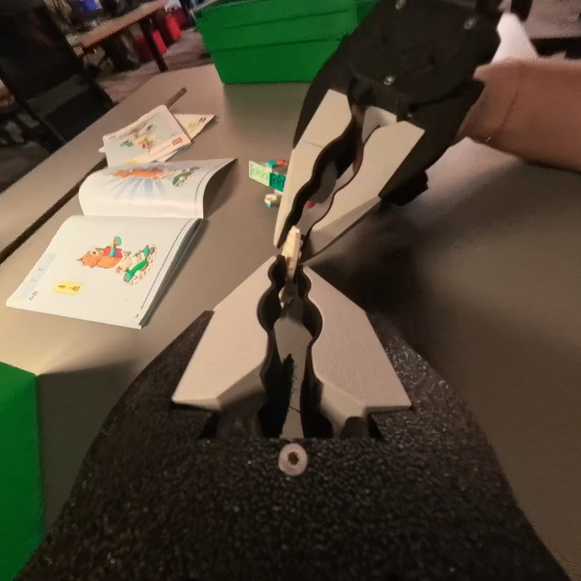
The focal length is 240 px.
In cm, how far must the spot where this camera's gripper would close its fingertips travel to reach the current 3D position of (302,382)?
7.3

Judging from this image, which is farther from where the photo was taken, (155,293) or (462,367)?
(155,293)

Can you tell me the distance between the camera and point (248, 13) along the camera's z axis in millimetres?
368

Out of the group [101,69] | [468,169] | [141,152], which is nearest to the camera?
[468,169]

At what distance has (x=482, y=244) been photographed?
182 millimetres

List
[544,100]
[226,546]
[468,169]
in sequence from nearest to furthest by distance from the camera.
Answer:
1. [226,546]
2. [544,100]
3. [468,169]

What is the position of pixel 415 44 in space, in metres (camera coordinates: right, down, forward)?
(0.068, -0.134, 0.133)

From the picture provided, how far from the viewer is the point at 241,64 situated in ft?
1.432

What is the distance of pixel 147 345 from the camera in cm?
18.9

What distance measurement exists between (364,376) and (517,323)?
14.0 cm

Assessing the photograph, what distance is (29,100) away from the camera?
1.356 metres

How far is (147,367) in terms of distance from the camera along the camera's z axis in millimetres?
73

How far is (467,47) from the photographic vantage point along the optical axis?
0.125 meters

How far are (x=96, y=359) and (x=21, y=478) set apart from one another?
74 mm

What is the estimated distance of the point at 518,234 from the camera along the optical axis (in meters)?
0.182

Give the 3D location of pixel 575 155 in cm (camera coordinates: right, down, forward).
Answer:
(22.2, -10.5, 19.0)

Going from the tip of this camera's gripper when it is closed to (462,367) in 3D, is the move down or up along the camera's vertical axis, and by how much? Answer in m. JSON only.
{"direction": "down", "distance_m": 0.060}

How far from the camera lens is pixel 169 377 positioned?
7.0 cm

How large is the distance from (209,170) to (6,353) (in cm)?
25.7

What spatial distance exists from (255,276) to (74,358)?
18.6 centimetres

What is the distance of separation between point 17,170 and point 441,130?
3959 millimetres

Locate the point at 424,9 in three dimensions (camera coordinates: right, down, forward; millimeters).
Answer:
(73, -152, 132)

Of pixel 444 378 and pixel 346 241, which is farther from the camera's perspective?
pixel 346 241

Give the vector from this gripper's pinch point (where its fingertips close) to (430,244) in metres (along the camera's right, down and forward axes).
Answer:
(0.110, -0.021, 0.039)

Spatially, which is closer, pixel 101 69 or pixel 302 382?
pixel 302 382

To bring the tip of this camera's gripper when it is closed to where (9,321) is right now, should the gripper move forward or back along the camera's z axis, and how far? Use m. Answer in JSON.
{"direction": "forward", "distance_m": 0.080}

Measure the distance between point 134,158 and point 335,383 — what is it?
0.456m
